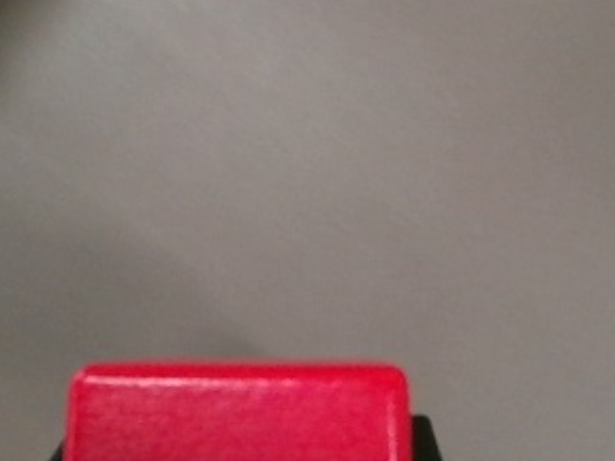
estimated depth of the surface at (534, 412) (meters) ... 0.262
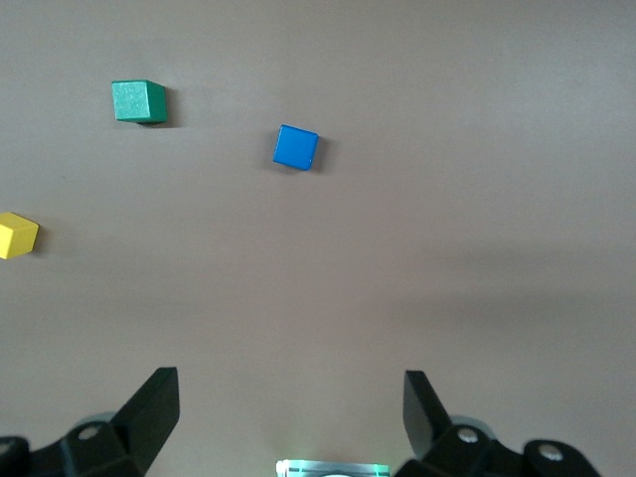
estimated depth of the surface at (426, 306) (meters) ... 0.593
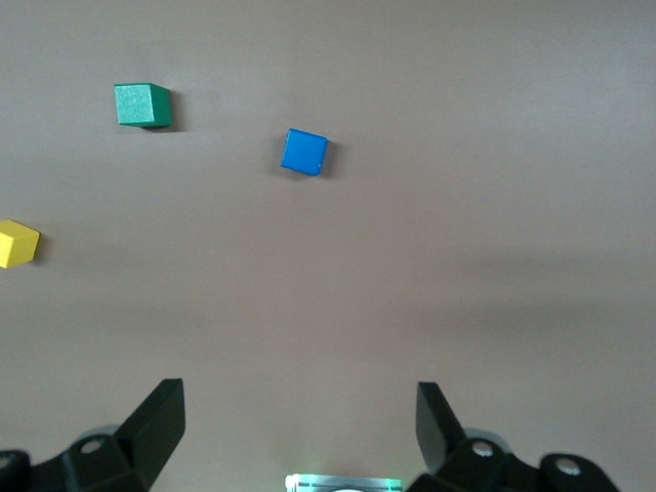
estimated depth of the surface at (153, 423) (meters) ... 0.123
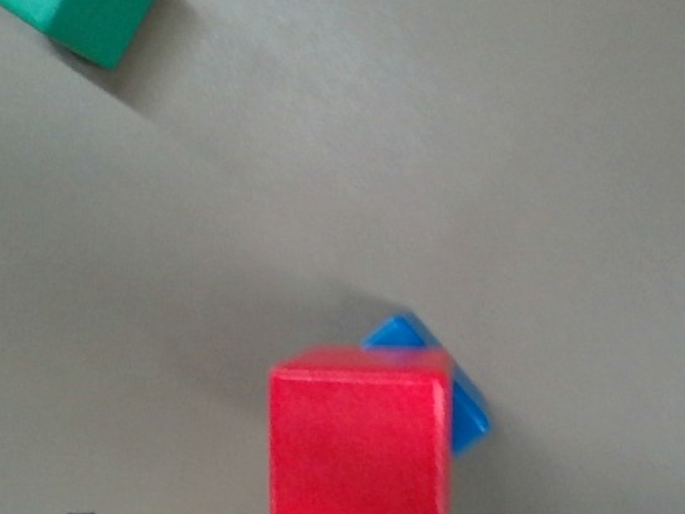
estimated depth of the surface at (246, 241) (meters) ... 0.297
